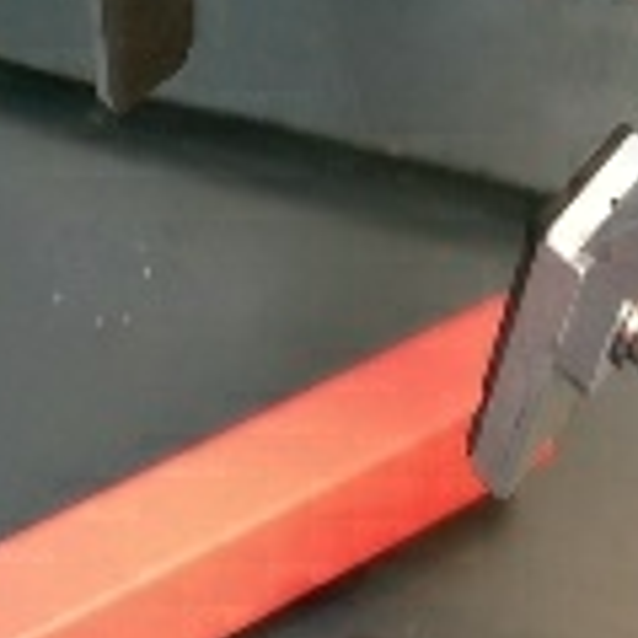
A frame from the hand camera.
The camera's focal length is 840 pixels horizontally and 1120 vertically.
Operator: Depth estimate for the spot at (x=463, y=420), please. (in centimetres)
Robot: 17.5 cm
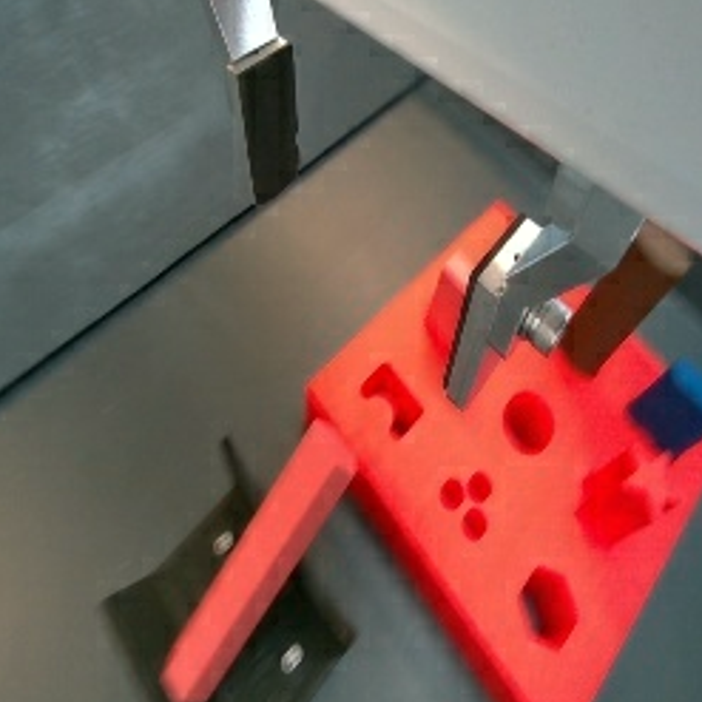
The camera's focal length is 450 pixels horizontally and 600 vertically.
Operator: Depth estimate for the spot at (x=532, y=208), please. (in centimetres)
Robot: 48.6 cm
